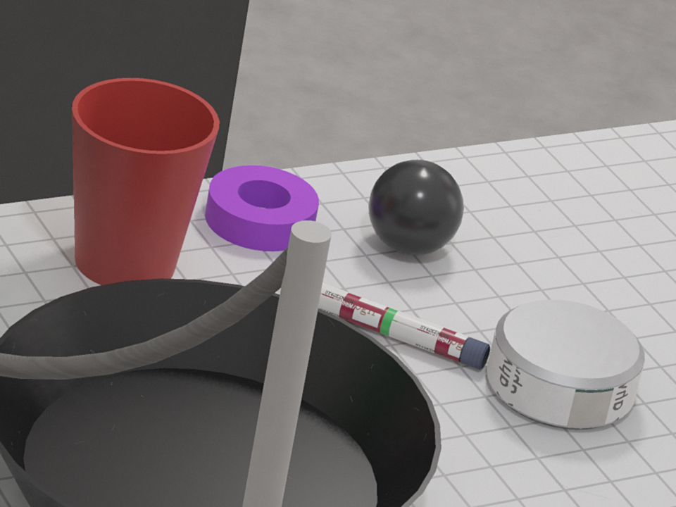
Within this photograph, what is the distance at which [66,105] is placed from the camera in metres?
2.750

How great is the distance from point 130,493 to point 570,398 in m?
0.259

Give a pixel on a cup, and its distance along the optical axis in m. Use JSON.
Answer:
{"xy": [134, 184], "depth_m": 1.651}

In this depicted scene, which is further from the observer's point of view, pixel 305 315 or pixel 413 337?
pixel 413 337

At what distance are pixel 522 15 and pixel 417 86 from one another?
27.2 cm

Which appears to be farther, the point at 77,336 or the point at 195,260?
the point at 195,260

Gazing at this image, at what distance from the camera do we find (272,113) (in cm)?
353.8

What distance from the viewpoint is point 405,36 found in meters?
3.754

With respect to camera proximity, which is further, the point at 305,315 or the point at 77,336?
the point at 77,336

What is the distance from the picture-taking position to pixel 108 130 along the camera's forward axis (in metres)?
1.710

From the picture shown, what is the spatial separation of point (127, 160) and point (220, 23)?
1.133 metres

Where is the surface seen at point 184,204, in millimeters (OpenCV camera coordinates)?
(-86, -27, 1676)

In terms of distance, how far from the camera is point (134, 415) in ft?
5.225

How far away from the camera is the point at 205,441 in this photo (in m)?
1.583

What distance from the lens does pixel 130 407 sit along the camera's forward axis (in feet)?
5.244

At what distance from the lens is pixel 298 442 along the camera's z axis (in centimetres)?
159.5

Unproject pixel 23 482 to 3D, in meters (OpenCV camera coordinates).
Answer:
(-0.155, 0.113, 1.475)

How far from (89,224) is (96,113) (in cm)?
6.5

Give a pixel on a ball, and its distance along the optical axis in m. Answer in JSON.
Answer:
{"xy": [415, 207], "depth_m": 1.744}
